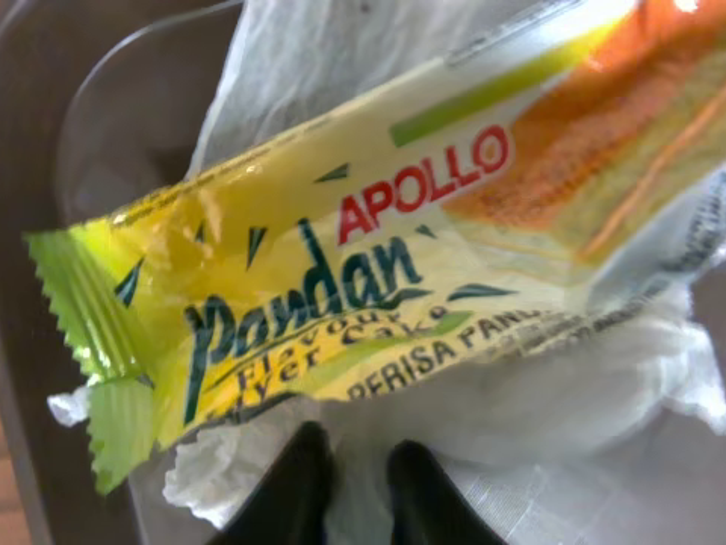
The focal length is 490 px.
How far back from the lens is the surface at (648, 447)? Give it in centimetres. 10.6
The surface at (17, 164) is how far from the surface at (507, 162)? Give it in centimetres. 10.8
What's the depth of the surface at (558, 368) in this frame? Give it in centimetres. 9.2
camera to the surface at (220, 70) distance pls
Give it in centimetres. 11.0
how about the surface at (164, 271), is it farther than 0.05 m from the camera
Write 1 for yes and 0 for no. 1
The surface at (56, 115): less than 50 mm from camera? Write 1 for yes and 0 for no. 0
